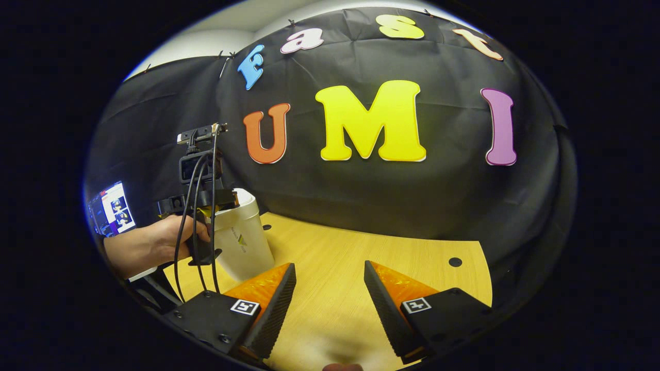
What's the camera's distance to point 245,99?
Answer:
Estimated at 64.1 centimetres.
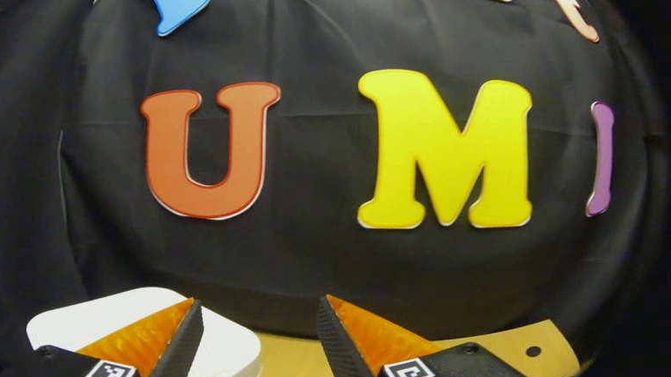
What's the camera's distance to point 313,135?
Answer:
Estimated at 45.8 centimetres.
